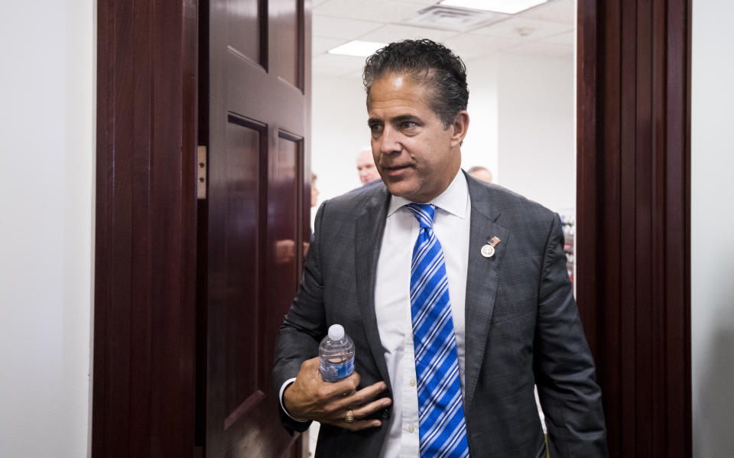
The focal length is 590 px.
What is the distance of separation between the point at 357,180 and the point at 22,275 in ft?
21.3

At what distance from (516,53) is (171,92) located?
5445 mm

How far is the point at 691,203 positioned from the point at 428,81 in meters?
0.60

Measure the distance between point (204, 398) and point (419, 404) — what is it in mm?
495

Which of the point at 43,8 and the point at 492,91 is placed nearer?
the point at 43,8

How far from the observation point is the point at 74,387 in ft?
3.82

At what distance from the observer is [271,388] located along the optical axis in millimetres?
1710

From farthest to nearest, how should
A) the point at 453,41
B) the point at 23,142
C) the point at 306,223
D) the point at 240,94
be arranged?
the point at 453,41, the point at 306,223, the point at 240,94, the point at 23,142

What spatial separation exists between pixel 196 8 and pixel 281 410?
853 mm

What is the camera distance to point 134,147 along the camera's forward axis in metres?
1.16

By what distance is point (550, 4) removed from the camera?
441 centimetres

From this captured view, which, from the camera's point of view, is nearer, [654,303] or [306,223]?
[654,303]

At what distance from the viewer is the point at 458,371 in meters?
1.14

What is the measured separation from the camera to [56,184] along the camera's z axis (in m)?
1.13

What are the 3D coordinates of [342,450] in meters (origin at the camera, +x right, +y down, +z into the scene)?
(-0.05, 0.45, 1.19)

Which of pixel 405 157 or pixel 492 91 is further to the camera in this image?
pixel 492 91

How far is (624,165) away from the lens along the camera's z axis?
1287 millimetres

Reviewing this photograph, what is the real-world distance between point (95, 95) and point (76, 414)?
2.08ft

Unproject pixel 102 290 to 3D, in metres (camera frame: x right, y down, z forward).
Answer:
(-0.53, 0.12, 1.16)

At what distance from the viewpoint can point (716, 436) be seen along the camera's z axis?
122 centimetres

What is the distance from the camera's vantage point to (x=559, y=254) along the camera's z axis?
121cm

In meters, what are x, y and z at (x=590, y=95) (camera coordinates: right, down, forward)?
(0.51, -0.31, 1.34)

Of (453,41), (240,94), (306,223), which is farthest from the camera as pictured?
(453,41)
